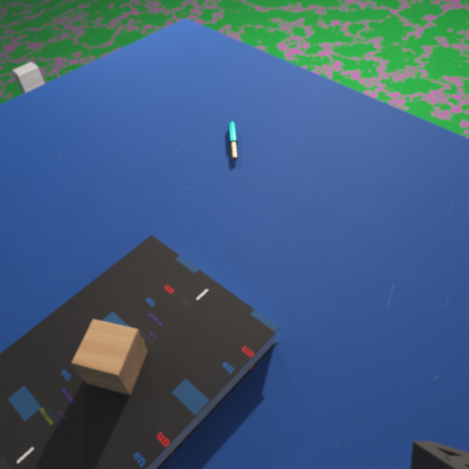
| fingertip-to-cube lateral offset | 5.5 cm left |
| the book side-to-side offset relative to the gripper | 6.8 cm left |
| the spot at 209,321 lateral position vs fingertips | 1.5 cm right |
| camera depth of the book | 29.4 cm |
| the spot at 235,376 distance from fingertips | 22.2 cm |
